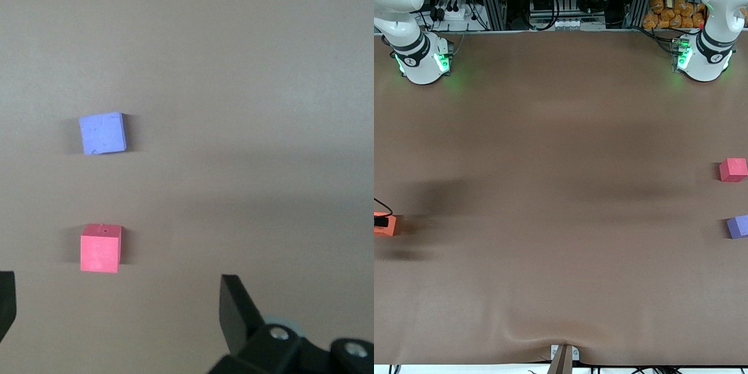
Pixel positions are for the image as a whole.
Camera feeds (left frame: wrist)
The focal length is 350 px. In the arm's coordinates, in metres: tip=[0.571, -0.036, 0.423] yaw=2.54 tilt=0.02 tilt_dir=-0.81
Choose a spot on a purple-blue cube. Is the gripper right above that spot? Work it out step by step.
Purple-blue cube: at (102, 133)
Where the gripper would land: (139, 178)
Offset right in the image ≈ -0.052 m
Offset up in the image ≈ 0.078 m
Image right, in the arm's axes = (cos(yaw), sin(yaw)) = (cos(2.54), sin(2.54)) = (-0.824, 0.566)
Image up, in the arm's axes = (-sin(yaw), cos(yaw)) = (-0.566, -0.824)
Move = offset right × image right + offset up × image up = -0.052 × (-0.824, 0.566) + 0.078 × (-0.566, -0.824) = (-0.001, -0.094) m
New position = tip + move = (0.571, -0.036) + (-0.001, -0.094) = (0.570, -0.130) m
Length of the move = √((-0.001)² + (-0.094)²) = 0.094 m
Lined up (within 0.02 m)? 0.094 ≥ 0.02, so no
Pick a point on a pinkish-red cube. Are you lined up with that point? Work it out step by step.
Pinkish-red cube: at (99, 249)
Where the gripper would land: (139, 178)
Offset right in the image ≈ -0.063 m
Offset up in the image ≈ -0.105 m
Image right, in the arm's axes = (cos(yaw), sin(yaw)) = (cos(2.54), sin(2.54)) = (-0.824, 0.566)
Image up, in the arm's axes = (-sin(yaw), cos(yaw)) = (-0.566, -0.824)
Move = offset right × image right + offset up × image up = -0.063 × (-0.824, 0.566) + (-0.105) × (-0.566, -0.824) = (0.111, 0.051) m
New position = tip + move = (0.571, -0.036) + (0.111, 0.051) = (0.682, 0.015) m
Length of the move = √(0.111² + 0.051²) = 0.122 m
Lined up (within 0.02 m)? 0.122 ≥ 0.02, so no
